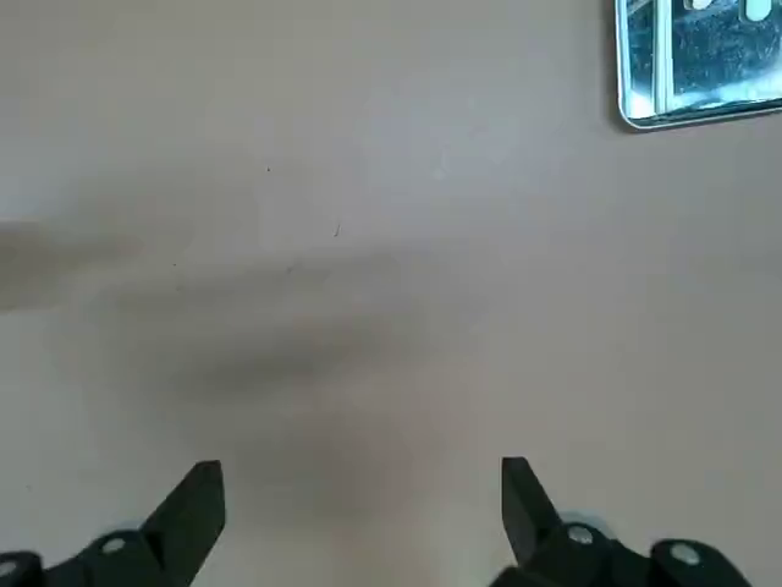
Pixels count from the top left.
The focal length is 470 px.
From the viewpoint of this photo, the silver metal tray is 48.4 centimeters away.
